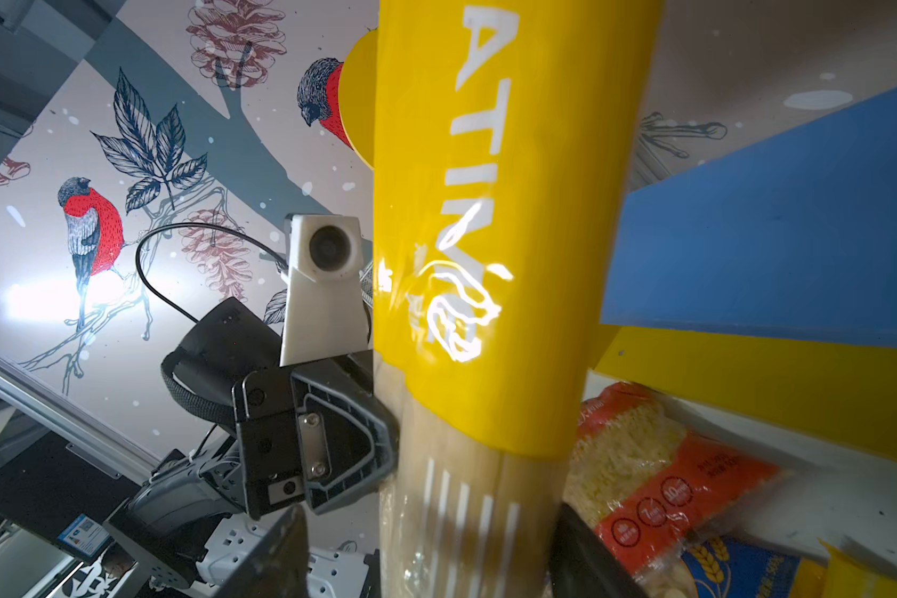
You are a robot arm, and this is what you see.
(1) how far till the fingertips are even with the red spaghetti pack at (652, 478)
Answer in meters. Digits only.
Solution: 0.160
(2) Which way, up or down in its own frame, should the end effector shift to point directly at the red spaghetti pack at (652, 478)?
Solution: down
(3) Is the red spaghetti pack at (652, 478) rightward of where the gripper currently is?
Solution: yes
